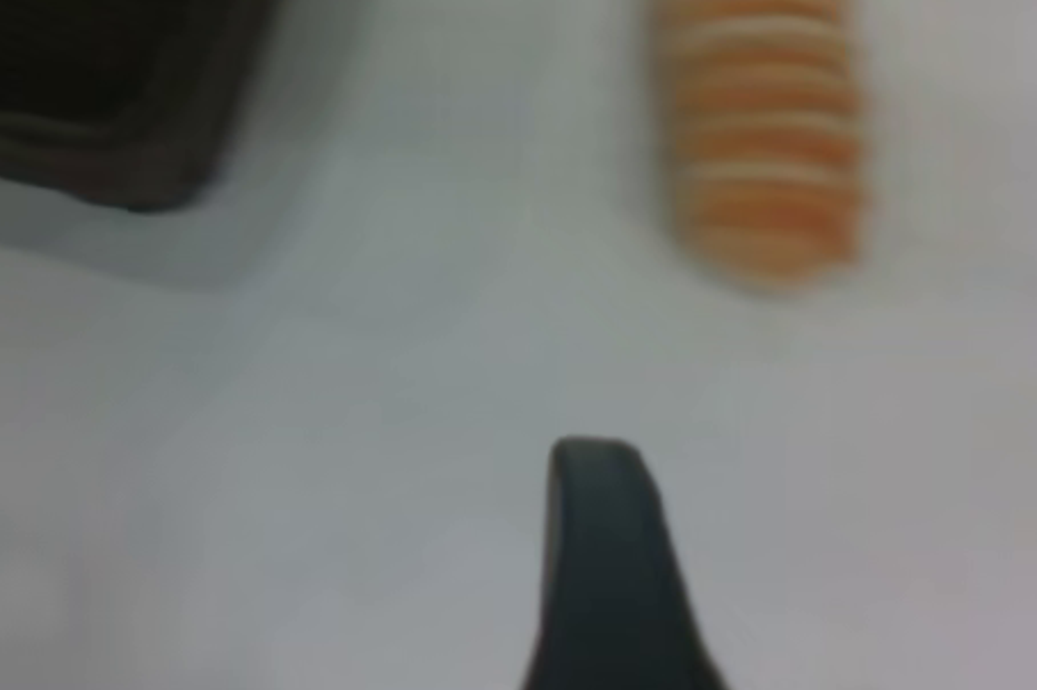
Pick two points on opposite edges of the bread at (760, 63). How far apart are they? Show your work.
Actual size ≈ 5.7 cm
Opposite edges: (658, 76), (853, 53)
Size in the image = √((853 − 658)² + (76 − 53)²) = 196 px
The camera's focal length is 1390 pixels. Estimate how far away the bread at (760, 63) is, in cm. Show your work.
Depth = focal length × actual size ÷ size in the image = 1390 × 5.7 ÷ 196 = 40.4 cm
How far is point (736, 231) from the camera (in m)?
0.40
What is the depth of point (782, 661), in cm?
38.9
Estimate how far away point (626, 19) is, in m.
0.47
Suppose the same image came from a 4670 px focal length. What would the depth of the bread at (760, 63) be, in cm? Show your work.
Depth = focal length × actual size ÷ size in the image = 4670 × 5.7 ÷ 196 = 135.8 cm
